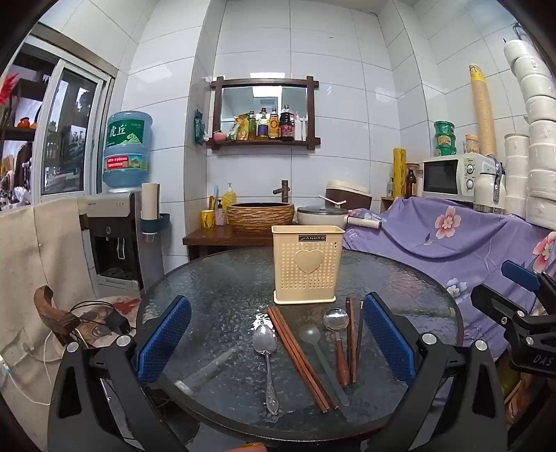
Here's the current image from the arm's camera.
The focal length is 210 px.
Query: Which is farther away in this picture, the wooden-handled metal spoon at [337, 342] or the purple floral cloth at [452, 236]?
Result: the purple floral cloth
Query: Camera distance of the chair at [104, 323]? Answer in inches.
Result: 15.8 in
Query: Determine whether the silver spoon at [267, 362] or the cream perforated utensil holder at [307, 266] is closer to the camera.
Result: the silver spoon
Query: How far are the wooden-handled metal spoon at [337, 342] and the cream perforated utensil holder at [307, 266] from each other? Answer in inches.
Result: 6.5 in
